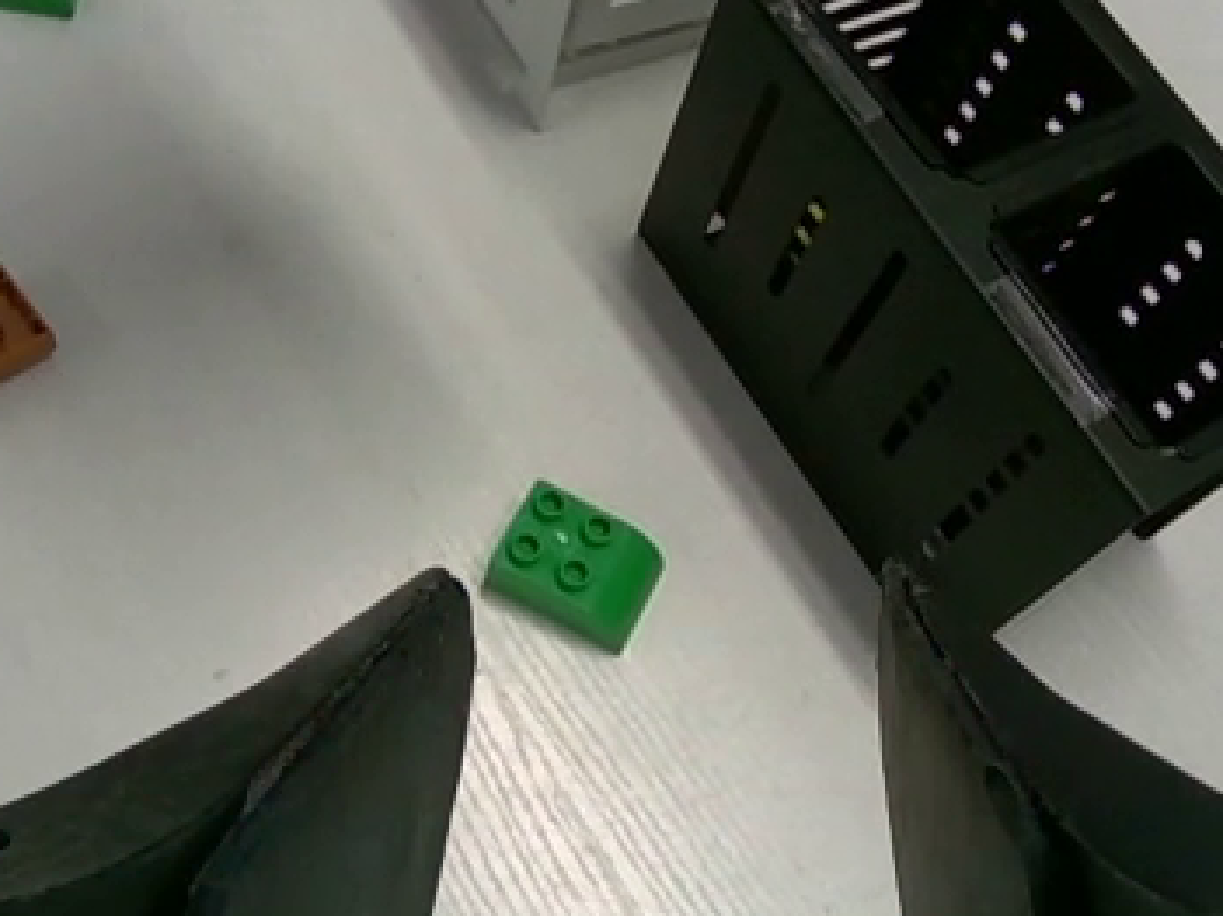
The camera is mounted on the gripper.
Suppose a life-size photo of the black container at pixel column 980, row 266 is scaled to the real-world size of the small square green lego at pixel column 569, row 562. Does it get reduced?
(A) yes
(B) no
A
Should the robot plan a wider path for the black container at pixel column 980, row 266 than for the small square green lego at pixel column 569, row 562?
(A) no
(B) yes
B
